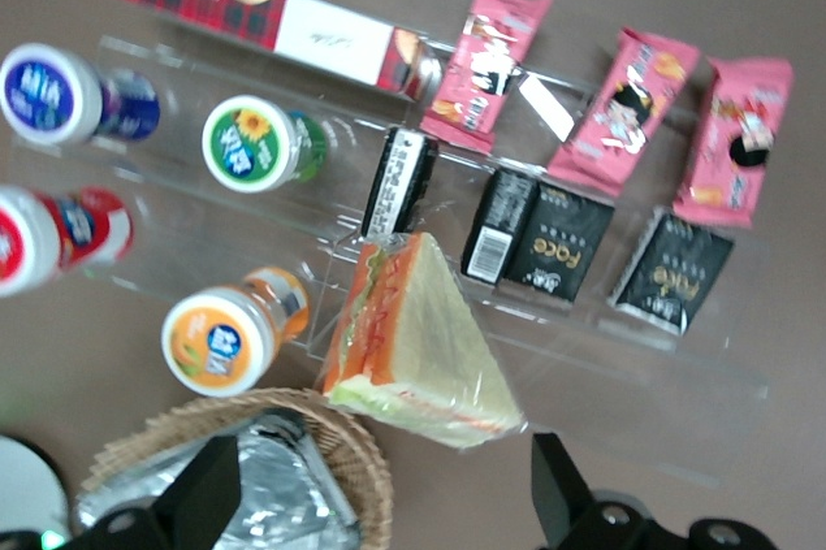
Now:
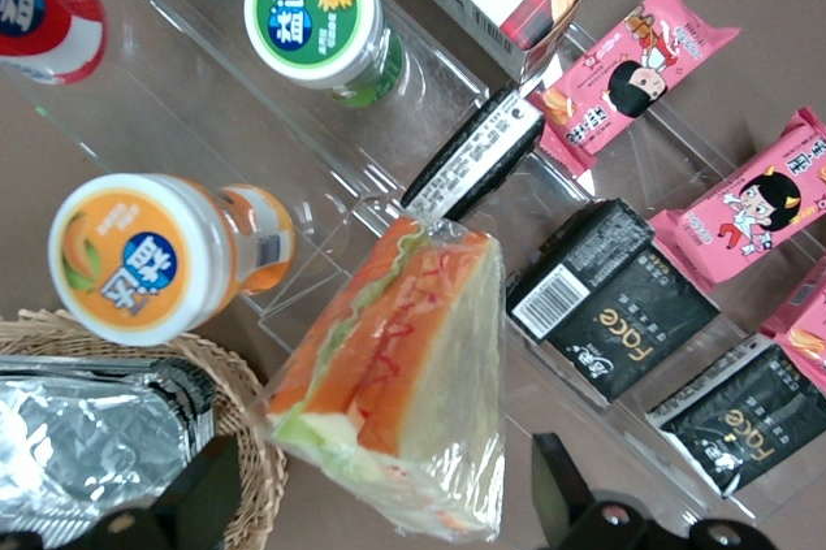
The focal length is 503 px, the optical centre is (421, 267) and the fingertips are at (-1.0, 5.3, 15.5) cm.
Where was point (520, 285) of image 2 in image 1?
[466, 252]
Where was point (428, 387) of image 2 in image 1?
[404, 341]
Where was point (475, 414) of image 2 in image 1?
[456, 348]
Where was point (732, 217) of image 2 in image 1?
[609, 131]
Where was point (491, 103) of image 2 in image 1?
[388, 144]
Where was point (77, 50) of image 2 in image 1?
[118, 232]
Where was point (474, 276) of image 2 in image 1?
[417, 264]
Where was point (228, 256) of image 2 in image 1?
[266, 319]
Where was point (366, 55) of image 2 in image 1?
[293, 154]
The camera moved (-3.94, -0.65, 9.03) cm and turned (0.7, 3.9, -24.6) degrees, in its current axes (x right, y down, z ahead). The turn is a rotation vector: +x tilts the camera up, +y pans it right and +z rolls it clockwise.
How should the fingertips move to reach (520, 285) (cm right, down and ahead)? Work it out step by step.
Match in image 1: (466, 252)
Lens distortion: small
Corrected for the turn = (466, 252) rotated by (-0.7, -3.9, 24.6) degrees = (434, 271)
Parallax in x = 434 - 520 = -86 px
Pixels from centre = 434 - 421 = 13 px
Depth = (focal length · move right - pixels from centre · move ahead) / parallax = (503 · (-3.94) - 13 · 9.03) / (-86) = (-1981.82 - 117.39) / (-86) = -2099.21 / (-86) = 24.4 cm
Right of the camera = (x - centre x) · depth / focal length = (520 - 421) · 24.4 / 503 = 4.8 cm
Down from the camera = (y - centre y) · depth / focal length = (285 - 267) · 24.4 / 503 = 0.9 cm
Offset = (right, down, depth) - fingertips = (4.8, 0.9, 24.4) - (-1.0, 5.3, 15.5) = (5.8, -4.4, 8.9) cm
Between the fingers? no
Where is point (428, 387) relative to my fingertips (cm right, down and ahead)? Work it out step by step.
Match in image 1: (404, 341)
Lens distortion: small
Corrected for the turn = (404, 341) rotated by (-0.7, -3.9, 24.6) degrees = (340, 326)
Parallax in x = 340 - 428 = -88 px
Pixels from centre = 340 - 421 = -81 px
Depth = (focal length · move right - pixels from centre · move ahead) / parallax = (503 · (-3.94) - (-81) · 9.03) / (-88) = (-1981.82 - (-731.43)) / (-88) = -1250.39 / (-88) = 14.2 cm
Right of the camera = (x - centre x) · depth / focal length = (428 - 421) · 14.2 / 503 = 0.2 cm
Down from the camera = (y - centre y) · depth / focal length = (387 - 267) · 14.2 / 503 = 3.4 cm
Offset = (right, down, depth) - fingertips = (0.2, 3.4, 14.2) - (-1.0, 5.3, 15.5) = (1.2, -1.9, -1.3) cm
Between the fingers? no
